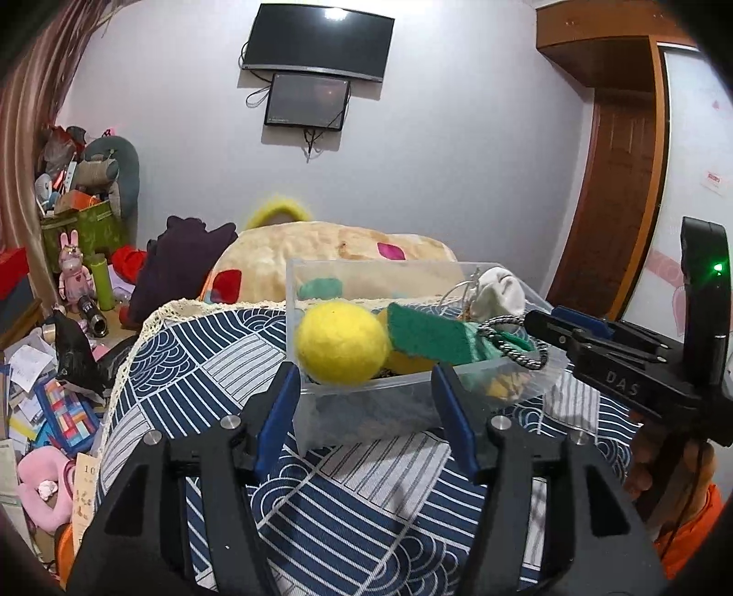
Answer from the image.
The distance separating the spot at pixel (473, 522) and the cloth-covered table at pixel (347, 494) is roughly 8.6 centimeters.
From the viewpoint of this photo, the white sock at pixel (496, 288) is 25.6 centimeters away.
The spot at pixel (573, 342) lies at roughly 13.0 centimeters from the camera.
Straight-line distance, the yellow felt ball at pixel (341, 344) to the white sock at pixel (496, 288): 19.3 centimeters.
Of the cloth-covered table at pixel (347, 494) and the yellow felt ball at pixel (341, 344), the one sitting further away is the cloth-covered table.
